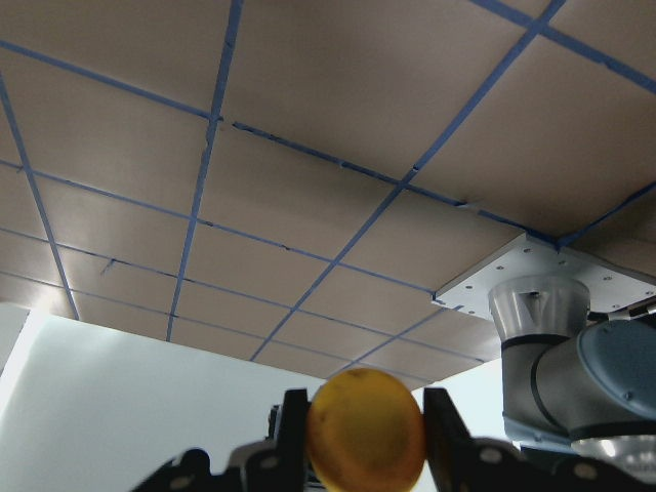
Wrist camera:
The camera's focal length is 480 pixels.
distance from camera to the spot at pixel (435,237): 68.8 cm
distance from camera to the spot at pixel (598,186): 54.8 cm
3D dist the spot at pixel (598,186) to the spot at pixel (317,247): 39.7 cm
the spot at pixel (317,247) depth value: 75.9 cm
the spot at pixel (42,368) to the spot at pixel (340,205) straight line: 180.4 cm
measured distance the spot at pixel (125,320) to the spot at pixel (217,110): 84.4 cm
the spot at pixel (217,110) depth (from camera): 52.6 cm
